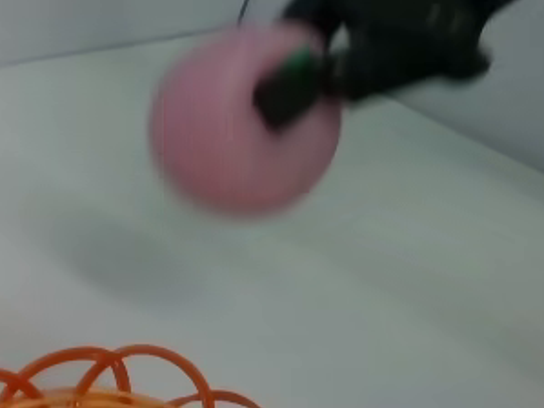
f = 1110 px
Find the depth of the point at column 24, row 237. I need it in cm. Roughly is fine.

49 centimetres

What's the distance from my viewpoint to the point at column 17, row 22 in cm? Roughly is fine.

66 centimetres

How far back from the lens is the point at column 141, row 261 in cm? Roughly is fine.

51 centimetres

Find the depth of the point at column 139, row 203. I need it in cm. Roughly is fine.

56 centimetres

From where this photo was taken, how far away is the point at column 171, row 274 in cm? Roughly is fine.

51 centimetres

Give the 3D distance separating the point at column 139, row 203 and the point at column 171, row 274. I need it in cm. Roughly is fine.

7 centimetres

